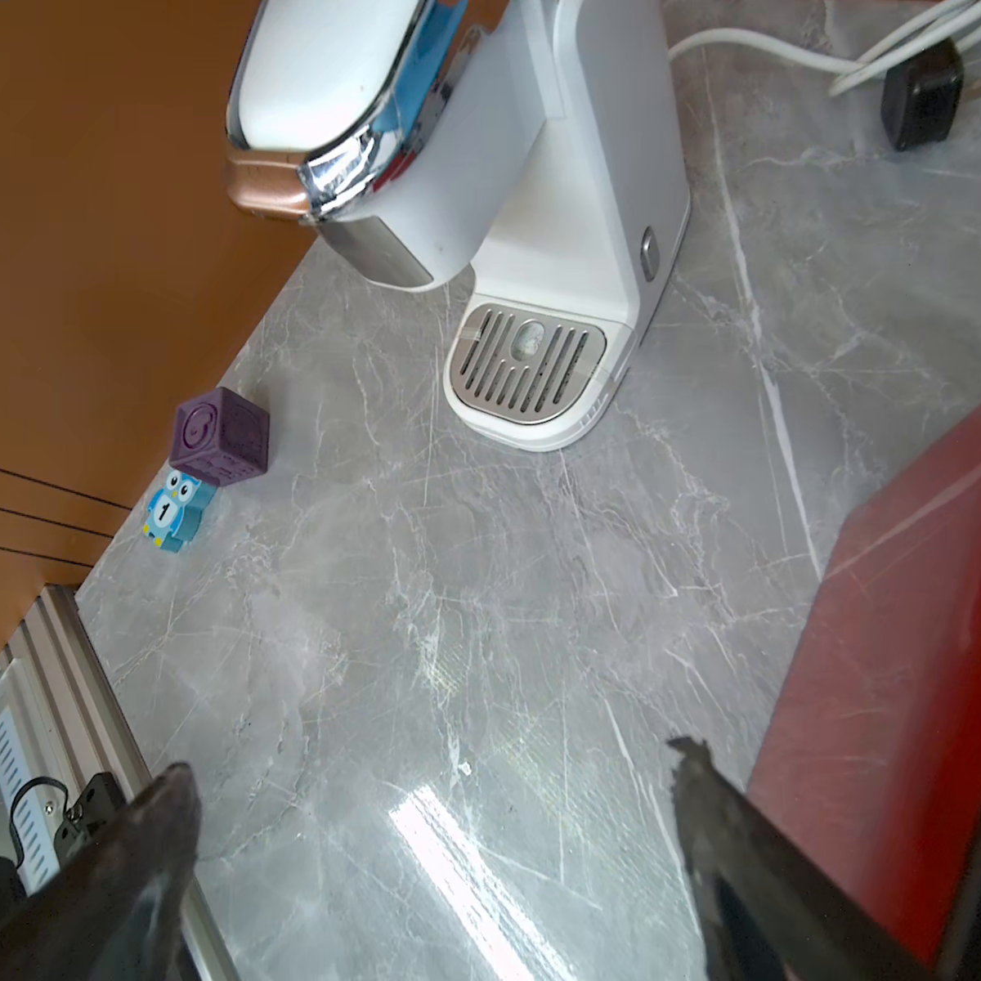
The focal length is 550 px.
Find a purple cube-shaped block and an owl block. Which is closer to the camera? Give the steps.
Purple cube-shaped block: at (222, 427), depth ~ 43.9 cm
Owl block: at (173, 516), depth ~ 48.7 cm
Comparison: 43.9 < 48.7
Closer to the camera: purple cube-shaped block
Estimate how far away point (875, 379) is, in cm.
28.6
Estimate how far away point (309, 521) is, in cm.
43.6
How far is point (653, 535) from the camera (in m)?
0.314
